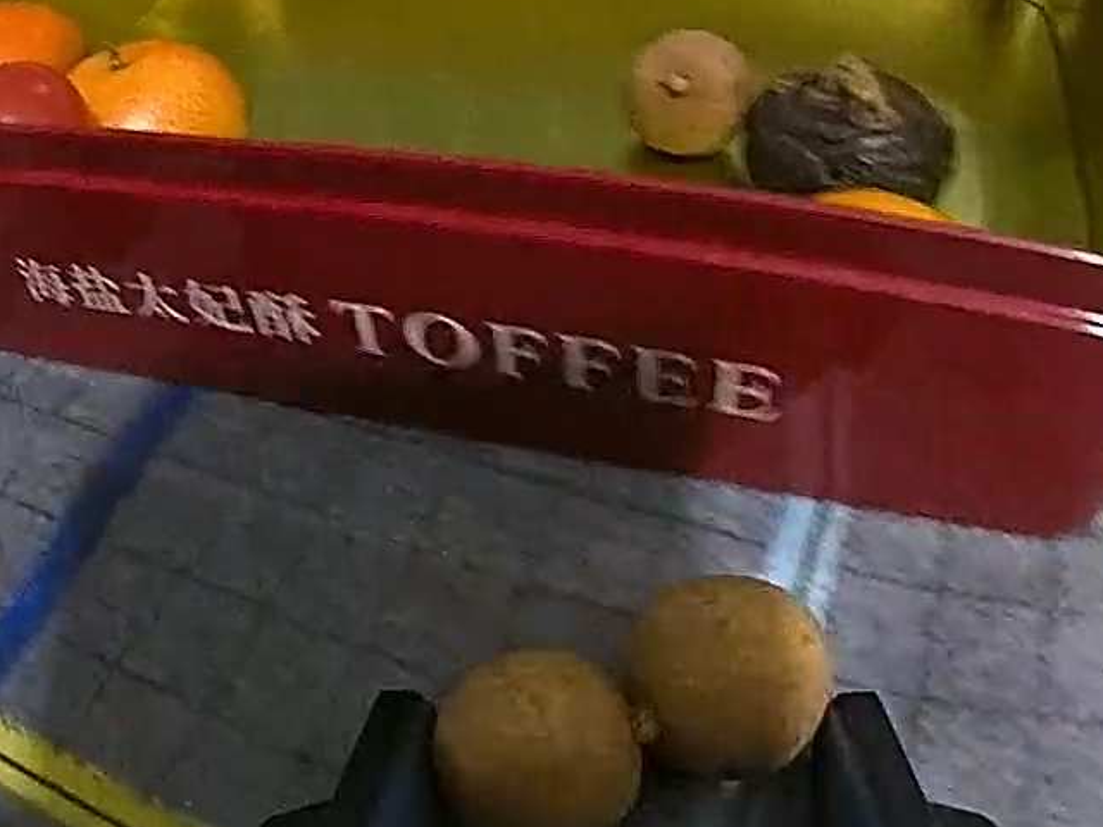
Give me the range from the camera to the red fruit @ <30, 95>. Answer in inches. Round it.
6 inches

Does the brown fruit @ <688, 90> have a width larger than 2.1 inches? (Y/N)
N

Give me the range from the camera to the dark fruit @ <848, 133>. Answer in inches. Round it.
7 inches

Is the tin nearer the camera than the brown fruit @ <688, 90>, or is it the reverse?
the tin

